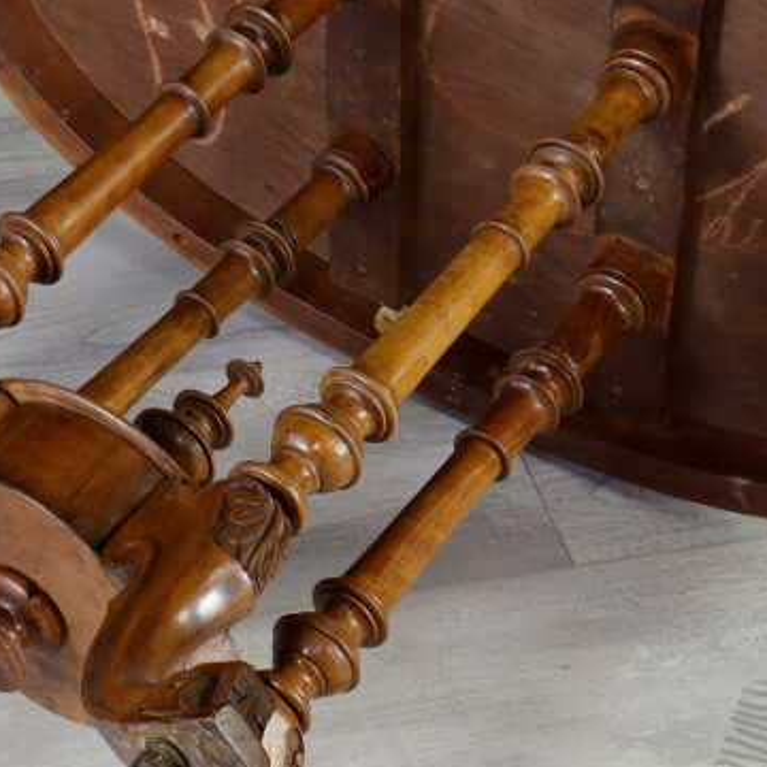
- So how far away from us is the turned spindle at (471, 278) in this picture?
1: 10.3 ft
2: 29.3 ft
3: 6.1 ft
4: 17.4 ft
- 3: 6.1 ft
